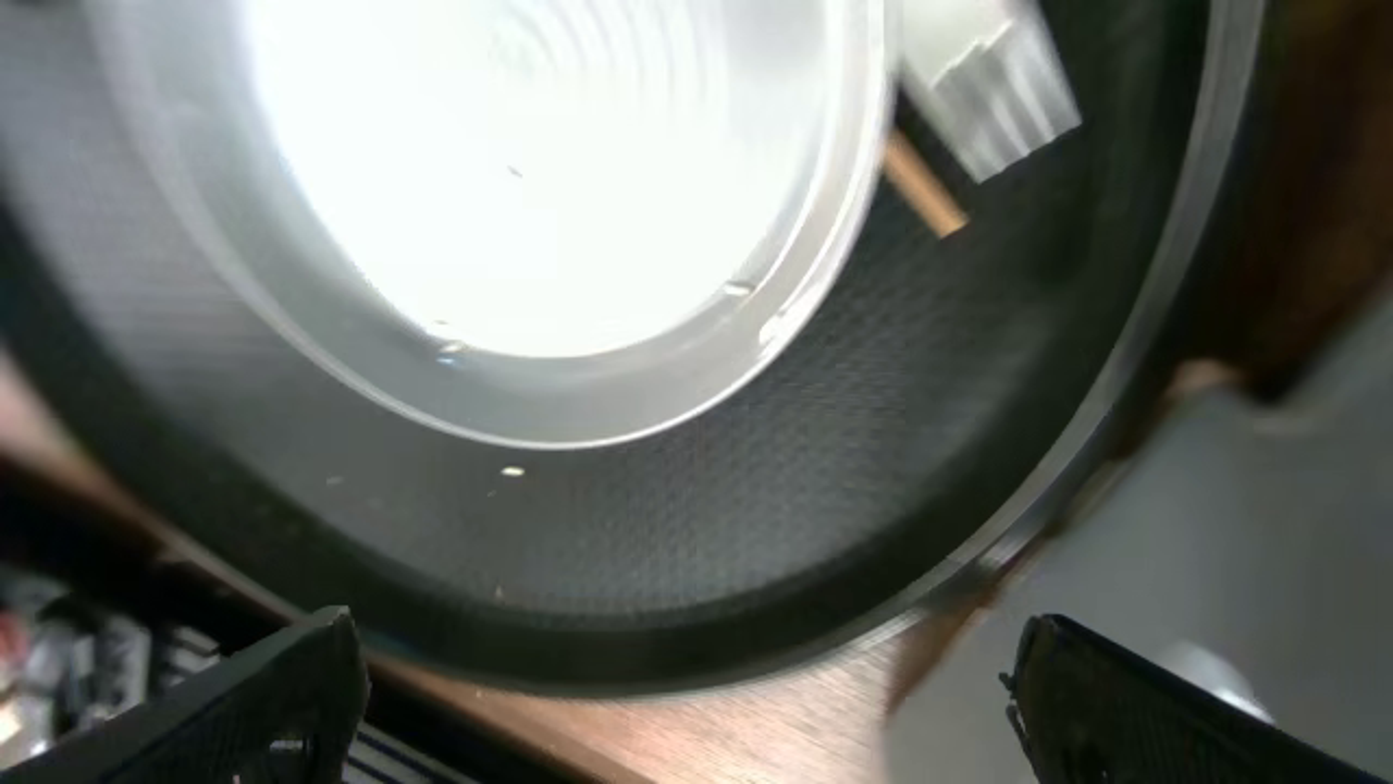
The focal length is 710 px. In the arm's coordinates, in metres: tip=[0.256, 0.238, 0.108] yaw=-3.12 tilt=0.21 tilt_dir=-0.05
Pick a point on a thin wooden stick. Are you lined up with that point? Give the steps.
Thin wooden stick: at (917, 184)
Going straight down, the gripper lands at: (776, 362)
Offset right in the image ≈ 0.031 m
Offset up in the image ≈ 0.048 m
Image right, in the arm's axes = (cos(yaw), sin(yaw)) = (cos(-3.12), sin(-3.12)) = (-1.000, -0.022)
Image up, in the arm's axes = (-sin(yaw), cos(yaw)) = (0.022, -1.000)
Move = offset right × image right + offset up × image up = 0.031 × (-1.000, -0.022) + 0.048 × (0.022, -1.000) = (-0.030, -0.049) m
Target = tip + move = (0.256, 0.238) + (-0.030, -0.049) = (0.226, 0.189) m
Distance to move = √((-0.030)² + (-0.049)²) = 0.057 m
Lined up (within 0.02 m)? 0.057 ≥ 0.02, so no
